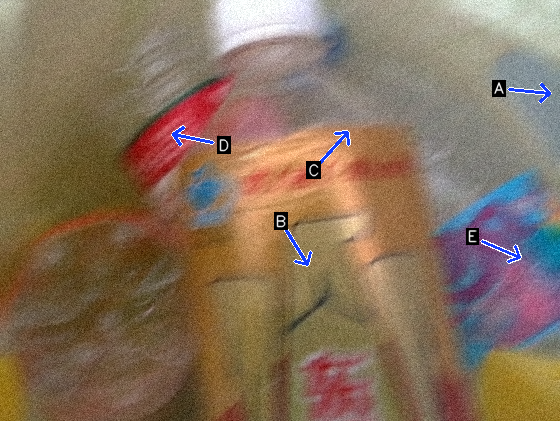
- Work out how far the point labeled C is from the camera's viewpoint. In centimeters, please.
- About 11.3 centimeters.
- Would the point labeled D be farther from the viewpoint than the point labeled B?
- Yes.
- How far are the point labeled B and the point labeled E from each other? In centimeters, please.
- About 10.2 centimeters.
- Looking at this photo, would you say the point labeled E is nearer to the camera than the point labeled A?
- Yes.
